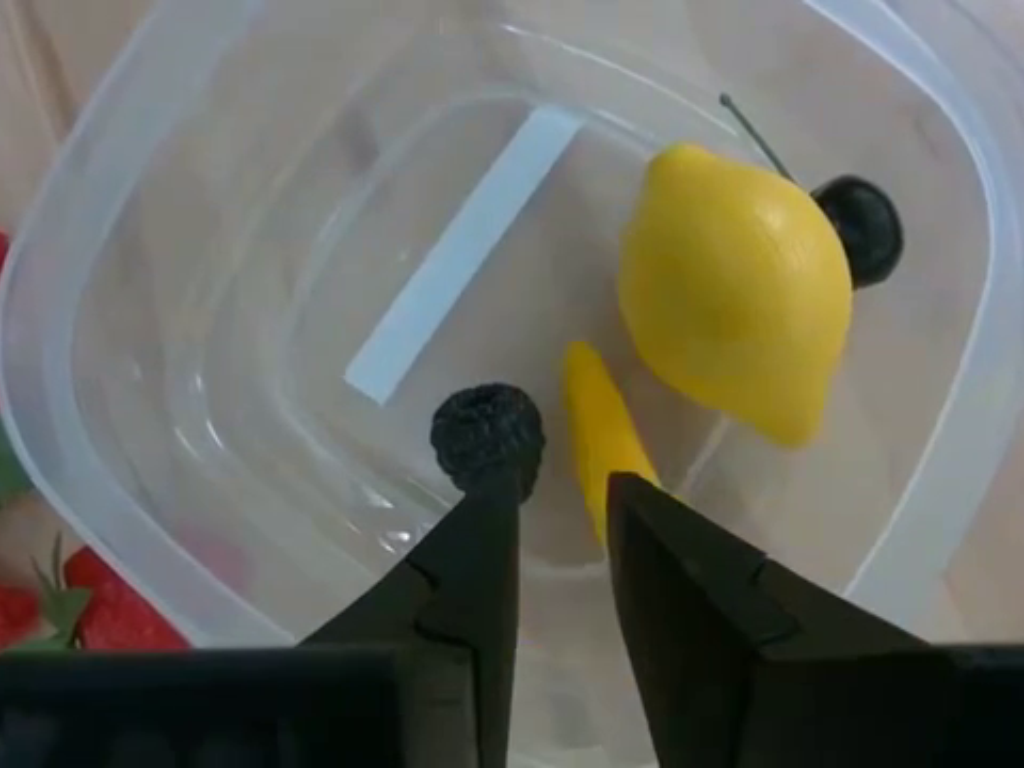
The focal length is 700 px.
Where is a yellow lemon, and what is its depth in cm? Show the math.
Position in the image: (730, 289)
Edges: (696, 402), (776, 176)
Size in pixels = sqrt((776 - 696)^2 + (402 - 176)^2) = 240 px
True size: about 4.5 cm
Distance = focal length * true size / size in pixels = 700 * 4.5 / 240 = 13.1 cm
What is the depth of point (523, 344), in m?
0.166
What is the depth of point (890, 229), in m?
0.148
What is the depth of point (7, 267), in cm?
17.4
